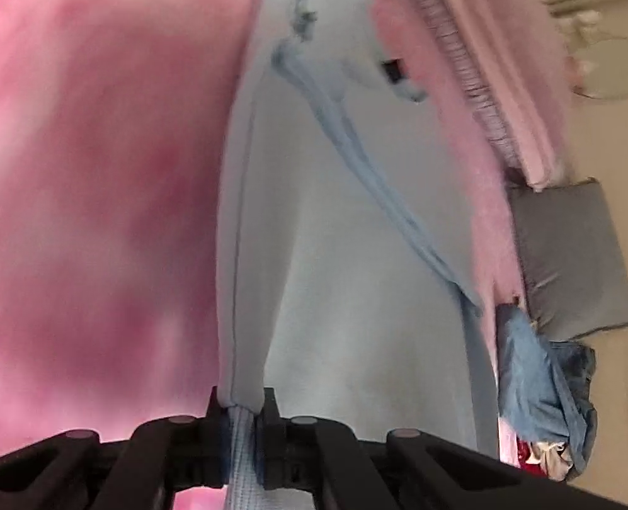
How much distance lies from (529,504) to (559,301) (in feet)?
3.73

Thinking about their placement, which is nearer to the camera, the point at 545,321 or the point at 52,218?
the point at 52,218

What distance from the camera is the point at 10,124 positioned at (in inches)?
6.10

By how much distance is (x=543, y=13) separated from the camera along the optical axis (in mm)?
957

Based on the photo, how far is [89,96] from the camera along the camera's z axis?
0.19 metres

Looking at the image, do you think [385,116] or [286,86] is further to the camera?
[385,116]

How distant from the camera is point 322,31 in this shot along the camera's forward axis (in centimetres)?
33.6

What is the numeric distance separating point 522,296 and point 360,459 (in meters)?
1.13

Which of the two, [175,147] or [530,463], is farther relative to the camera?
[530,463]

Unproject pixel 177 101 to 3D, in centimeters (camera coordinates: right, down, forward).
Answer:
(-7.3, -8.6, 24.1)

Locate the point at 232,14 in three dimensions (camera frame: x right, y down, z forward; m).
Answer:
(-0.054, -0.178, 0.308)

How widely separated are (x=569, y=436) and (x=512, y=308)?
0.31 m

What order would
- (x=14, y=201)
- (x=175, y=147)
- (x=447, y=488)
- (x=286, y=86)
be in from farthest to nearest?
(x=286, y=86) > (x=175, y=147) > (x=14, y=201) > (x=447, y=488)

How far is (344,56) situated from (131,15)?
17.9cm

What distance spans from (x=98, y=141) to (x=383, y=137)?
221mm

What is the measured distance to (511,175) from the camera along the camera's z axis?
1157 mm

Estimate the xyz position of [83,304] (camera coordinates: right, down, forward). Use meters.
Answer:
(-0.093, 0.020, 0.173)

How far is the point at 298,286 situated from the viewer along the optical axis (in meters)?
0.22

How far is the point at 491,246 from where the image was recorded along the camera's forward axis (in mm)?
887

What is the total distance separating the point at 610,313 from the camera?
1.07m

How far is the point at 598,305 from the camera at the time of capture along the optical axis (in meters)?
1.06

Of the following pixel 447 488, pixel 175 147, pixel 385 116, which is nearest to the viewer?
pixel 447 488

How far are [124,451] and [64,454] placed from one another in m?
0.01
